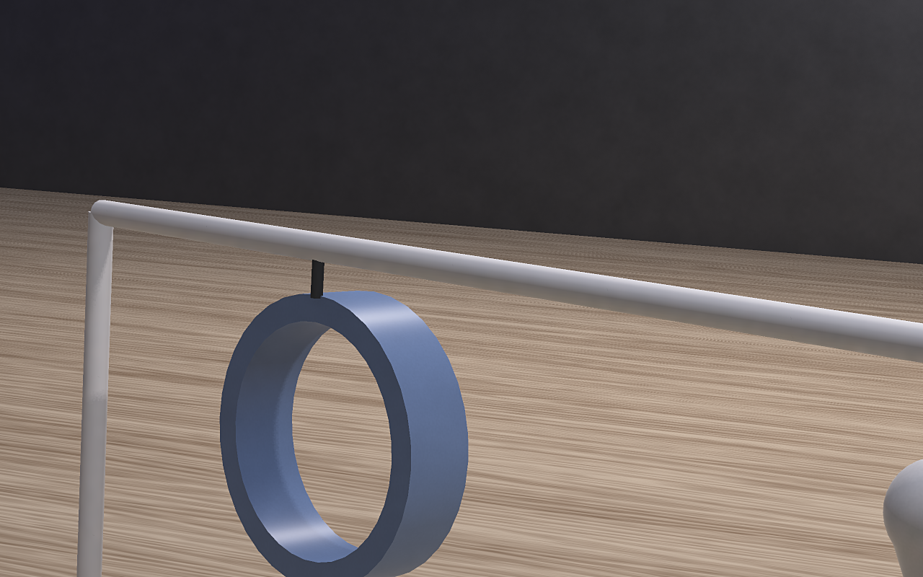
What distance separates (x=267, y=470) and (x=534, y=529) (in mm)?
574

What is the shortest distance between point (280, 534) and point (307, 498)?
0.02m

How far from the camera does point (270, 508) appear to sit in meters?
0.60

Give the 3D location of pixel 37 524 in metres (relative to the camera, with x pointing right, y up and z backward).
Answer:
(-0.257, -0.143, -1.105)

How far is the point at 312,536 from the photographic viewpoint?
59.8cm

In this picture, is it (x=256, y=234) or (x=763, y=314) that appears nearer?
(x=763, y=314)

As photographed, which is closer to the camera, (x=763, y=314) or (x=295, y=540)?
(x=763, y=314)

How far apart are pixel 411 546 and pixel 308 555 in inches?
1.67

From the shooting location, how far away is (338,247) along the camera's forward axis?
55.4cm

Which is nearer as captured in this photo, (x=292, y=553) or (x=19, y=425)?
(x=292, y=553)

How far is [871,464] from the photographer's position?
4.698 ft

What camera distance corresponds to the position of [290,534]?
59.5 cm

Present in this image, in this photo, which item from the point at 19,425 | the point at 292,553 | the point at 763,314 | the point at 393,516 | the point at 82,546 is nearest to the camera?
the point at 763,314

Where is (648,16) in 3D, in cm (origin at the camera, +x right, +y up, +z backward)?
(34.8, 50.5, -339.5)

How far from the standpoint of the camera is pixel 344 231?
10.789 ft

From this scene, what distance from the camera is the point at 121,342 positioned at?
183.7 cm

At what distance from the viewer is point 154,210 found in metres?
0.62

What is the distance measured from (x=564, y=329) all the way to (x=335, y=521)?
1.00 m

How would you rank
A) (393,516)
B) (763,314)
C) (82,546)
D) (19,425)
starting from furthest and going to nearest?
(19,425), (82,546), (393,516), (763,314)

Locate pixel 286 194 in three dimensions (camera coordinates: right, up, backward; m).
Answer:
(-0.352, 0.189, -3.674)

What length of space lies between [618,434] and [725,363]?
0.46 meters

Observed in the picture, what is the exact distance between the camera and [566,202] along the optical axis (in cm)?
347.9

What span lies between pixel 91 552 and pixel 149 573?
1.181 ft
